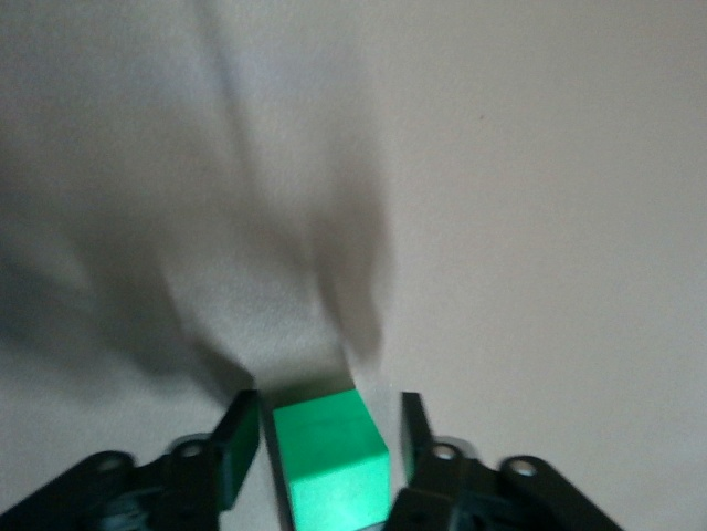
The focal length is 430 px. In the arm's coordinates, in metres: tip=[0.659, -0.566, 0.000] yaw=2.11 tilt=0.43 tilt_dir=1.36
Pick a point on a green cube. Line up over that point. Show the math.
Green cube: pixel (329, 462)
Going straight down, the gripper lands at: (330, 432)
Offset right in the image ≈ -0.007 m
Offset up in the image ≈ 0.012 m (measured in the arm's xy plane; from this camera angle, the point appears below the landing spot)
Image right, in the arm's axes = (cos(yaw), sin(yaw)) = (cos(2.11), sin(2.11)) = (-0.513, 0.858)
Image up, in the arm's axes = (-sin(yaw), cos(yaw)) = (-0.858, -0.513)
Move = offset right * image right + offset up * image up = -0.007 * (-0.513, 0.858) + 0.012 * (-0.858, -0.513) = (-0.007, -0.012) m
Target = tip + move = (0.659, -0.566) + (-0.007, -0.012) = (0.652, -0.578) m
Length of the move = sqrt((-0.007)^2 + (-0.012)^2) = 0.014 m
Already lined up (within 0.02 m)? 0.014 < 0.02, so yes
